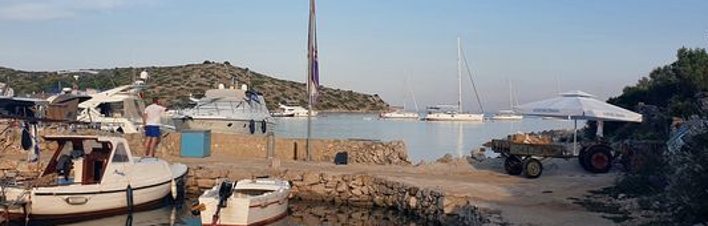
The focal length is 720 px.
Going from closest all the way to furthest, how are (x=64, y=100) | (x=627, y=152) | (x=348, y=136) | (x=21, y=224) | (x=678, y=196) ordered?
1. (x=678, y=196)
2. (x=21, y=224)
3. (x=627, y=152)
4. (x=64, y=100)
5. (x=348, y=136)

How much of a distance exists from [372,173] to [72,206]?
8342mm

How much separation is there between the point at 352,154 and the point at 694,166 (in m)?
13.5

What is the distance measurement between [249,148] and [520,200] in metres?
10.9

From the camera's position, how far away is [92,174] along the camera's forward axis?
55.2ft

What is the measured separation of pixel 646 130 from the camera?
1044 inches

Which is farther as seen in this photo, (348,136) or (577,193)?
(348,136)

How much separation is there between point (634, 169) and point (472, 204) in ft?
15.1

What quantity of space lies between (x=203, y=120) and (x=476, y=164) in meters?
13.0

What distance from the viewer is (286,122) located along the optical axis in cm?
7865

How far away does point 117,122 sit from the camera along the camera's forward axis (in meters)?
29.1

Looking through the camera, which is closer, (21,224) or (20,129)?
(21,224)

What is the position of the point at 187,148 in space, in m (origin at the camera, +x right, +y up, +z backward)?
(-5.51, -1.17, -23.56)

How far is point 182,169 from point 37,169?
3.88 metres

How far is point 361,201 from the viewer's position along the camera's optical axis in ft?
63.3

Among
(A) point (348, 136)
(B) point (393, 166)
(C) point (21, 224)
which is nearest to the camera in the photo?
(C) point (21, 224)

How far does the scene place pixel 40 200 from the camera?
1491 centimetres

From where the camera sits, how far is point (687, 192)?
11262mm

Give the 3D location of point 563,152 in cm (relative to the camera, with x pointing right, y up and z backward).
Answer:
(575, -108, -2001)

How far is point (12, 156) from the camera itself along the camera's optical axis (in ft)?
75.4

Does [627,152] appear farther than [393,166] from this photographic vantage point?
No

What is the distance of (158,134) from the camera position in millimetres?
20775

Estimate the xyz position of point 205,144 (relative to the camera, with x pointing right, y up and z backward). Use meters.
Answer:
(-4.97, -1.04, -23.75)
